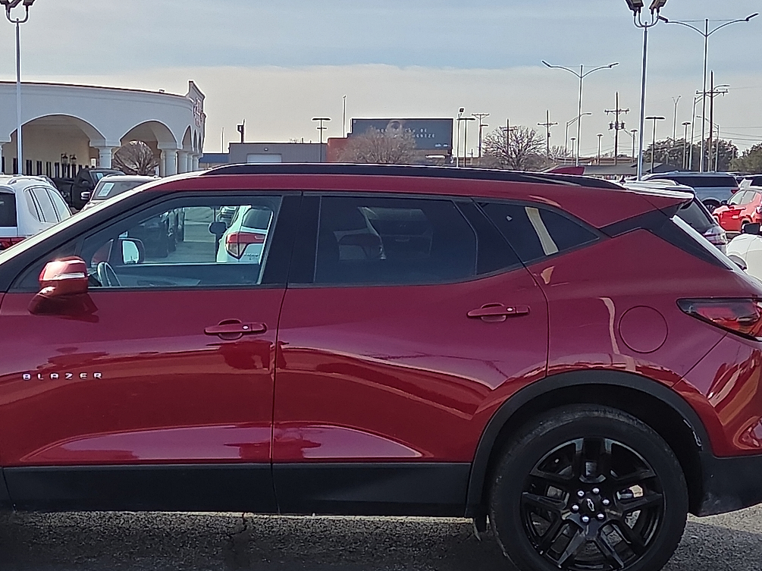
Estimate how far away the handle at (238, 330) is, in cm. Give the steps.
Endpoints: (203, 330), (266, 327)
Actual span ≈ 24.5 cm
Span in the image = sqrt((266 - 203)^2 + (330 - 327)^2) = 63 px
Focal length ≈ 1470 px
Distance = focal length * actual span / span in the image = 1470 * 24.5 / 63 = 571.7 cm
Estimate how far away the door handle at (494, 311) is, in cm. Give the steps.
Endpoints: (467, 313), (529, 311)
Actual span ≈ 24.0 cm
Span in the image = sqrt((529 - 467)^2 + (313 - 311)^2) = 62 px
Distance = focal length * actual span / span in the image = 1470 * 24.0 / 62 = 569.0 cm
